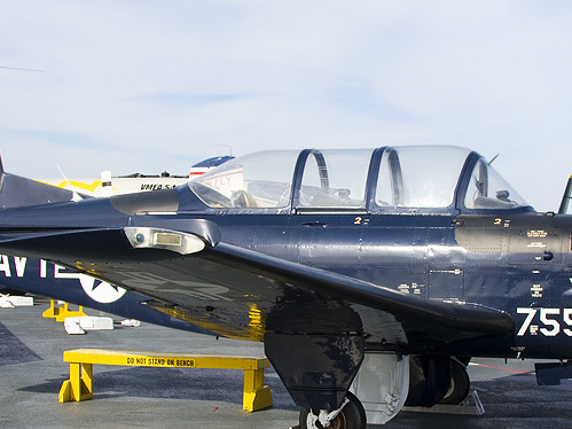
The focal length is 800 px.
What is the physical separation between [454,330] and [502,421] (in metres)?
2.82

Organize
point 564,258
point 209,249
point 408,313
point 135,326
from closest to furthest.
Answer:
point 209,249 → point 408,313 → point 564,258 → point 135,326

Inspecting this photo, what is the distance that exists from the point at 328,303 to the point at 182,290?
3.64 feet

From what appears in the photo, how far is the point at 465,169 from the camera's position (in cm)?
763

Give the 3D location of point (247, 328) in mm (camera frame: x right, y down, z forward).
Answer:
(-352, 1033, 7219)

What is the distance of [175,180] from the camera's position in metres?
31.0

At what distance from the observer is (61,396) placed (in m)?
9.78

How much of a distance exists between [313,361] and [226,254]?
7.07 ft

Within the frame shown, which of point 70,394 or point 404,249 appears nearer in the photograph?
point 404,249

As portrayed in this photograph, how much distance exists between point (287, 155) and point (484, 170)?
6.40 feet

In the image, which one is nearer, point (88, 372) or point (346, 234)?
point (346, 234)

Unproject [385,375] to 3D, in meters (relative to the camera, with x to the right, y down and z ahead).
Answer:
(0.92, 1.48, 7.28)

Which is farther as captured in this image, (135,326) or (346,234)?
(135,326)

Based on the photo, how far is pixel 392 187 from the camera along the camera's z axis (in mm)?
7725

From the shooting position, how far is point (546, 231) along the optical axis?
7235 mm

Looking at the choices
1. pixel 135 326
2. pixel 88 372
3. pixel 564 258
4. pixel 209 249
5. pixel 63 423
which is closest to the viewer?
pixel 209 249

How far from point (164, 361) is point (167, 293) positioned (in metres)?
3.46

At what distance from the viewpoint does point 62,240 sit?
4.47 m

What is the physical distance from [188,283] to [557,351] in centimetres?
351

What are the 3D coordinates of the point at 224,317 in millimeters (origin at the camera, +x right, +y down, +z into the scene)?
(-533, 887, 6898)

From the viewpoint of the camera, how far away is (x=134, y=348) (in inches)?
591

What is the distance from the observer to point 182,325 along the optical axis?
8.74 meters

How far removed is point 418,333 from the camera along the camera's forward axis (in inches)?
272
